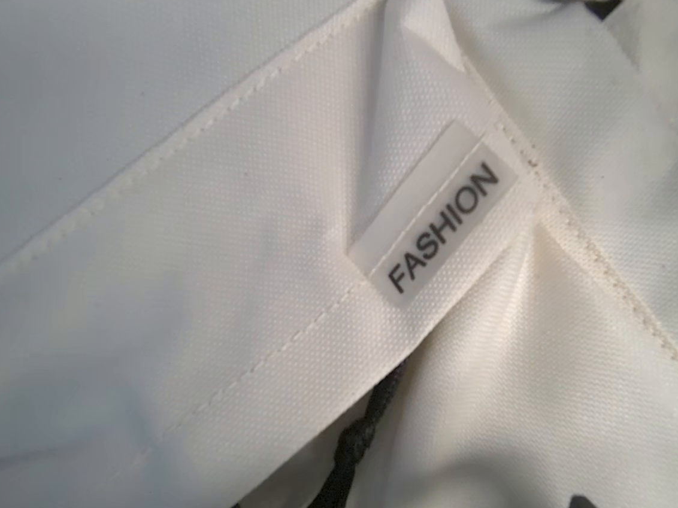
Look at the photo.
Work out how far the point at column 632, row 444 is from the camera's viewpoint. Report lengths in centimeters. 9.1
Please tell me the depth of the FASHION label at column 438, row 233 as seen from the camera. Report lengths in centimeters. 8.7
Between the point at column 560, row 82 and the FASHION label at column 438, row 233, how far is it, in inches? 2.1
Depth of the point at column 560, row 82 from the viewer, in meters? 0.099
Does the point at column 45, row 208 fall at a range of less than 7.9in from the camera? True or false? True.
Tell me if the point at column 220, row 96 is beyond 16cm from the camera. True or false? False.
